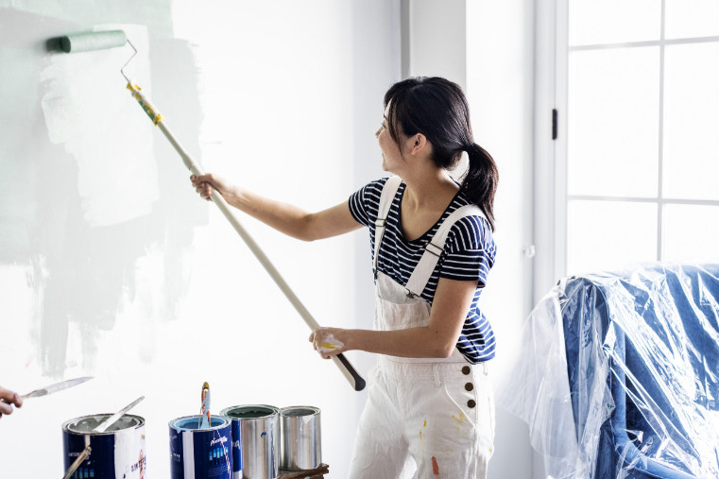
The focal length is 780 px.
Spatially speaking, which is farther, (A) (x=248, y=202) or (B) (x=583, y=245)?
(B) (x=583, y=245)

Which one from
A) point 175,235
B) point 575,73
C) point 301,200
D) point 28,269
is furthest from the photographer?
point 575,73

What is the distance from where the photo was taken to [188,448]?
1398 millimetres

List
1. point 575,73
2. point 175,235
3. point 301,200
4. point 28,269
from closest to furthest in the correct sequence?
point 28,269 < point 175,235 < point 301,200 < point 575,73

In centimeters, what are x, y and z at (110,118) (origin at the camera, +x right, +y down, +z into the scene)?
(-51, -25, 160)

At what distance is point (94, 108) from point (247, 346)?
68 centimetres

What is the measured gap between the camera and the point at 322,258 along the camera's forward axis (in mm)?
2136

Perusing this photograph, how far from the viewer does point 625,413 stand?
5.87 ft

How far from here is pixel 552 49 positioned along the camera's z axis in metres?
2.45

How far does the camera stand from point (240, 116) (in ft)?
6.14

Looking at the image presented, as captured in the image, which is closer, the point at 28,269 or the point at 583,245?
the point at 28,269

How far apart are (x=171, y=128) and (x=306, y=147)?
443mm

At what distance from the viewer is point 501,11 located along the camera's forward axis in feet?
7.57

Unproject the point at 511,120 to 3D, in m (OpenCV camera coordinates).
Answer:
(0.46, -0.36, 2.39)

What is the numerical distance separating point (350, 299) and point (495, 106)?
0.71 meters

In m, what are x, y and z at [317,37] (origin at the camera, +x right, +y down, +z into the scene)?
(-0.11, -0.53, 2.07)

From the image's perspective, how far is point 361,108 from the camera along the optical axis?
7.29 feet

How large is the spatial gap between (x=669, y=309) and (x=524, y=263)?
64cm

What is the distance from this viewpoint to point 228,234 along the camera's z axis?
1.85 m

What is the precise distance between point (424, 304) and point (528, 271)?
3.48ft

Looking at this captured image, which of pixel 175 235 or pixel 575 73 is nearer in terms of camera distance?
pixel 175 235

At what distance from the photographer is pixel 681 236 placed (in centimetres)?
228

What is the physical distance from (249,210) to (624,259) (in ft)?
4.12
